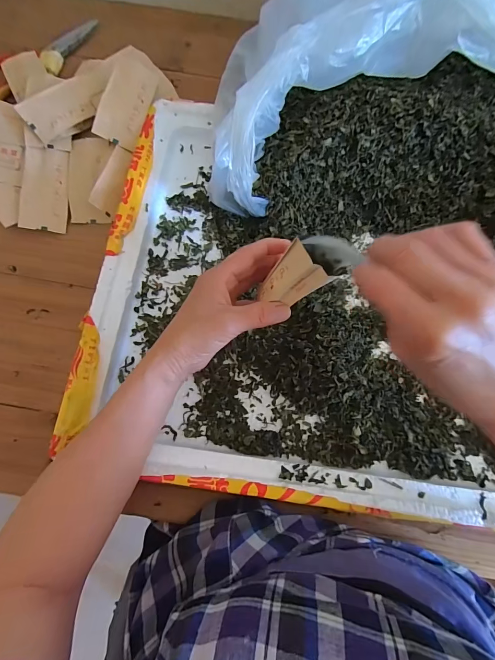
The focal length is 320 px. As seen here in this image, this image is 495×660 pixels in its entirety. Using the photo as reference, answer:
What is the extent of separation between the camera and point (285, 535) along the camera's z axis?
29.5 centimetres

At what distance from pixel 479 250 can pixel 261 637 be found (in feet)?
0.813

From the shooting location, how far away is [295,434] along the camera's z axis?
0.337 metres

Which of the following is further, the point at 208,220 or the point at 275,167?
the point at 208,220

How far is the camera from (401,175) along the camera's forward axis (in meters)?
0.377

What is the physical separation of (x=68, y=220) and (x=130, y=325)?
181 millimetres

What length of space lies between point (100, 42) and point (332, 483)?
718 millimetres

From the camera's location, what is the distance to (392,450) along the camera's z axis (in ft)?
1.081

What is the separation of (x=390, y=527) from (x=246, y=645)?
8.91 inches

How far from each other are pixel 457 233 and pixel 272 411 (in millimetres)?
233

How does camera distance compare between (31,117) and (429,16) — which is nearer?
(429,16)

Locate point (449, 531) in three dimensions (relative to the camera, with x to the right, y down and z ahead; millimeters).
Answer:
(213, 213, 339)

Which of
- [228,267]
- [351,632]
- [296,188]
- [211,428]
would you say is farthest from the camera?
[296,188]

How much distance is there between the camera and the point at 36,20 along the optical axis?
0.537 metres

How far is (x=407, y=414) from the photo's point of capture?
0.339 m

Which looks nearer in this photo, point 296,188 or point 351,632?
point 351,632

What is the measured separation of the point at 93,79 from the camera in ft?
1.377

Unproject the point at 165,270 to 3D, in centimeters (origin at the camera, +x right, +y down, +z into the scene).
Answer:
(-9.8, -7.1, 38.4)

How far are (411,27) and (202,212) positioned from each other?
275 millimetres

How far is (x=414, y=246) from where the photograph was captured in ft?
0.586

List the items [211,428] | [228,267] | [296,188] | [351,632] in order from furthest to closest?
[296,188] → [211,428] → [228,267] → [351,632]

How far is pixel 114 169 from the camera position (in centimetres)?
39.7

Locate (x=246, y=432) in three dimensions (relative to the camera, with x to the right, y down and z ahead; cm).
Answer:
(-0.1, 10.5, 33.0)
